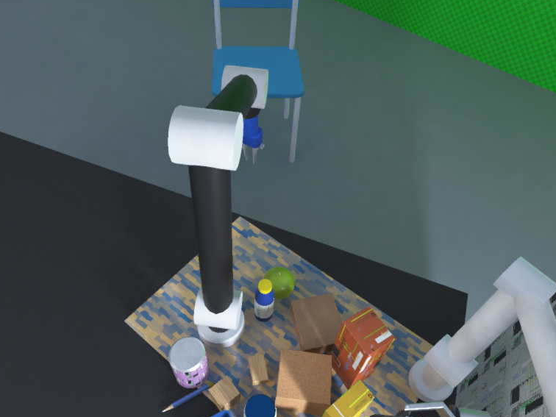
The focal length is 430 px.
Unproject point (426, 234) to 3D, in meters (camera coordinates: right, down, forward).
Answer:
(0.728, 0.126, 2.096)

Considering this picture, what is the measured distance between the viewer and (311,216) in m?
2.13

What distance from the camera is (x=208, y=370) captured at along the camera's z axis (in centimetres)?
94.6

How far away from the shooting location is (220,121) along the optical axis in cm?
58.9

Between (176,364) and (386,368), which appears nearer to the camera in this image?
(176,364)

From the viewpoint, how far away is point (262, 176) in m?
2.29

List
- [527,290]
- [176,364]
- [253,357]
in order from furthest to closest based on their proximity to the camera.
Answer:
[253,357], [176,364], [527,290]

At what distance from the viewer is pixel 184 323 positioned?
3.368ft

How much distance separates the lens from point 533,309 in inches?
27.74

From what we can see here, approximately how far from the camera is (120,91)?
2.70 metres

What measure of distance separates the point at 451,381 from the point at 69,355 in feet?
2.68

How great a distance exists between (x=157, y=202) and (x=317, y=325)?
23.42 inches

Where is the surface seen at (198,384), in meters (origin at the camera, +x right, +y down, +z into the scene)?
(-0.170, 0.379, 0.924)

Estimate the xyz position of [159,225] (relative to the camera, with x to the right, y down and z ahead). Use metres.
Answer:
(-0.334, 0.048, 1.209)

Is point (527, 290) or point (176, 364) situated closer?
point (527, 290)

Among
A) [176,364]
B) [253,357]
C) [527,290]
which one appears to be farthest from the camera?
[253,357]

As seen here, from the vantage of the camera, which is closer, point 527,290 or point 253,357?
point 527,290

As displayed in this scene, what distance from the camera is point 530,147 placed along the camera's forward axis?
2.55 meters

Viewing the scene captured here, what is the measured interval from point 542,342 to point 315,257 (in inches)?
23.11

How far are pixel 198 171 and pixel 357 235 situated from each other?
60.28 inches

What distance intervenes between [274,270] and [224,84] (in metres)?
0.45

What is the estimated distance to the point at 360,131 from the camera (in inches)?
101.07

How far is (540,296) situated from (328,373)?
0.42 m
